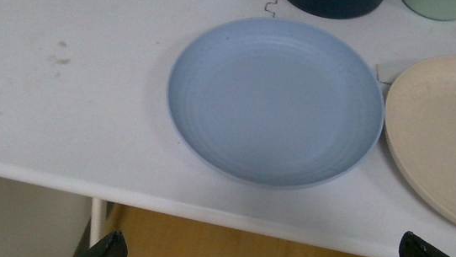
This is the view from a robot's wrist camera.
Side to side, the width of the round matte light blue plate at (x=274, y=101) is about 22 centimeters.
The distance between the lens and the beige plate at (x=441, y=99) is 37 centimeters.
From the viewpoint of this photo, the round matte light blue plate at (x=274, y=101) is 37 centimeters away.
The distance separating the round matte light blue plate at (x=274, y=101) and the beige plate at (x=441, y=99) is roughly 19 centimeters.
